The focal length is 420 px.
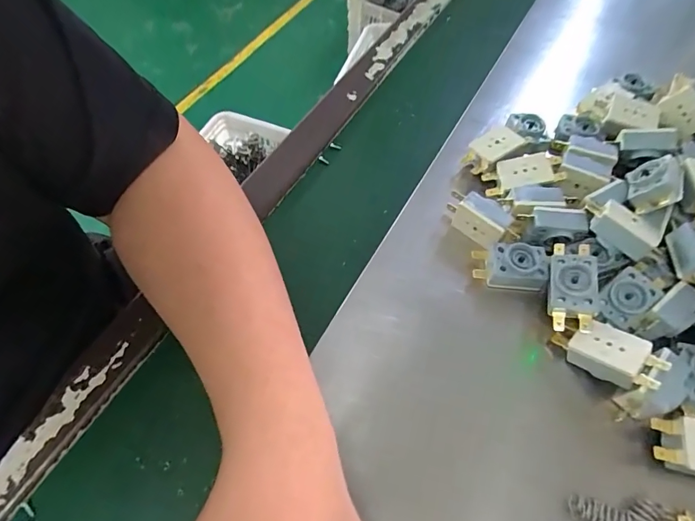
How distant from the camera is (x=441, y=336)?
321 mm

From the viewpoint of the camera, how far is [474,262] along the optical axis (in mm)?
303

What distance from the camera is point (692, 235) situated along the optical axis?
0.27 m

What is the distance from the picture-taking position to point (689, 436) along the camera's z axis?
0.23m

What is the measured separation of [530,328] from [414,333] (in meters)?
0.09

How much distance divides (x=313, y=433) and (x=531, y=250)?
0.620 feet

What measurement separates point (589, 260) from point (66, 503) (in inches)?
13.76

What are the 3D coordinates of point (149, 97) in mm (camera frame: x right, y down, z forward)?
(-136, -112, 287)

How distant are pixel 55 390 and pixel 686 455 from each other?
0.38 m

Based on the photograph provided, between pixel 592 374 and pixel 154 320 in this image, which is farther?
pixel 154 320

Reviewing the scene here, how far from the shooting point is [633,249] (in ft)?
0.91

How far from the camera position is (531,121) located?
35.1 centimetres

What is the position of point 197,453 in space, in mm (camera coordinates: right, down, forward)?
(-91, 117, 254)

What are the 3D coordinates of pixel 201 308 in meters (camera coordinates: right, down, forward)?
(-0.080, 0.026, 0.229)

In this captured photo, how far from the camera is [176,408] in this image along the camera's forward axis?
0.882 ft

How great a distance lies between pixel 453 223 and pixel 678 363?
0.16 metres

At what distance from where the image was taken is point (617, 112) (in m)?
0.35

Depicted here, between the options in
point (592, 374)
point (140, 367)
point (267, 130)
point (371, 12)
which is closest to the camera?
point (592, 374)

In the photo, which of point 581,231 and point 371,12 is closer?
point 581,231

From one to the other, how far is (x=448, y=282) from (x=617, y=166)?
6.98 inches

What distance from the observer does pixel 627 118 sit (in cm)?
35.1

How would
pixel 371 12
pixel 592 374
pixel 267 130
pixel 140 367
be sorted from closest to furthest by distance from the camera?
pixel 592 374 → pixel 140 367 → pixel 267 130 → pixel 371 12

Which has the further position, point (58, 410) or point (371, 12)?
point (371, 12)
